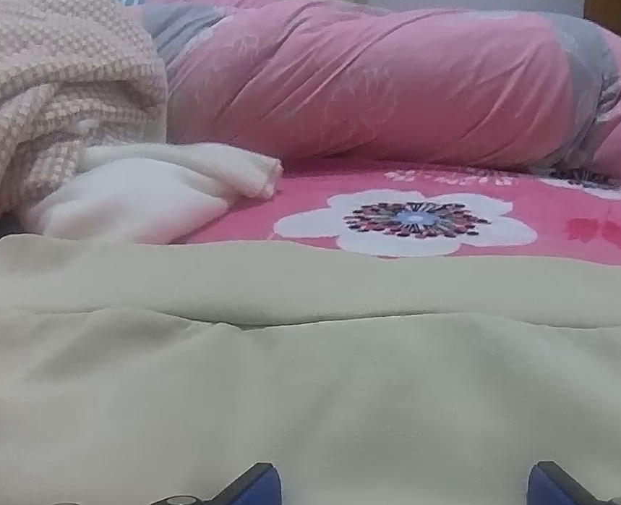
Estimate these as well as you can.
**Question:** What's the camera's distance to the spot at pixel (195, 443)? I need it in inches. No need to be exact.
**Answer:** 6 inches.

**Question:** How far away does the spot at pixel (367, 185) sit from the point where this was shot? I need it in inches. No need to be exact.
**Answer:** 26 inches.

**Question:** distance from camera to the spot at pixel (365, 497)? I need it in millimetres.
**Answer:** 137 millimetres.

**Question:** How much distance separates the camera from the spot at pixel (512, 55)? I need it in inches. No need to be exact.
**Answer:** 27 inches.

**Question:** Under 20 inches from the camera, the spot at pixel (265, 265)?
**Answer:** Yes.

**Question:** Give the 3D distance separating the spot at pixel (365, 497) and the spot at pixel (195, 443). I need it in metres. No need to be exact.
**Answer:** 0.05 metres.

